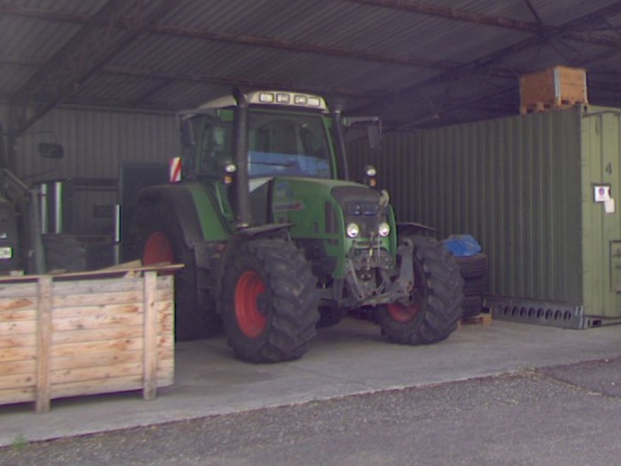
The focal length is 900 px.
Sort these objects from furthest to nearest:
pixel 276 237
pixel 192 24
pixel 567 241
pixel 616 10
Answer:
pixel 192 24 > pixel 616 10 > pixel 567 241 > pixel 276 237

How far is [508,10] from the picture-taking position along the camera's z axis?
1566 cm

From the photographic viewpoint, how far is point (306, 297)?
9.00 meters

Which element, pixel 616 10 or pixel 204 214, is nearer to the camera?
pixel 204 214

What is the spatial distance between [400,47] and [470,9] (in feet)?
8.20

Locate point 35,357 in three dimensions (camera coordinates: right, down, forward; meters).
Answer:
(-2.02, 0.89, 7.21)

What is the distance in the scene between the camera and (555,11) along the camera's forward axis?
15813 mm

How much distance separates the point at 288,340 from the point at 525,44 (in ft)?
32.9

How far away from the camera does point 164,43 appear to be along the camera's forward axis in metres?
17.1

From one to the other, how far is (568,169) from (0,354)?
7.50 meters

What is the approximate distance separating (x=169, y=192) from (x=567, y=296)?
17.4 ft

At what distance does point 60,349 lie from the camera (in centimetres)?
730

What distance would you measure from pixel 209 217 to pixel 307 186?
1.49 metres

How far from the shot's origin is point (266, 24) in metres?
16.1

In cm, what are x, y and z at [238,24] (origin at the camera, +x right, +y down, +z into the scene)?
(-121, -352, 1608)

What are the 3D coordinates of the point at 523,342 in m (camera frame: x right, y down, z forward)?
(2.45, 1.21, 10.15)

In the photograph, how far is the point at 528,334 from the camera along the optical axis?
35.9 feet

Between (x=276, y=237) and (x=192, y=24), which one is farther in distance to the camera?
(x=192, y=24)

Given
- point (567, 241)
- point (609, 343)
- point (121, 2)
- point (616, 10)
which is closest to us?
point (609, 343)

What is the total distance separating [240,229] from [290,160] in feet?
6.11

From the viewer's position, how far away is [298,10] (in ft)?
50.7

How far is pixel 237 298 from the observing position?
9711 mm

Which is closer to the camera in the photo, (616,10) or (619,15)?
(616,10)
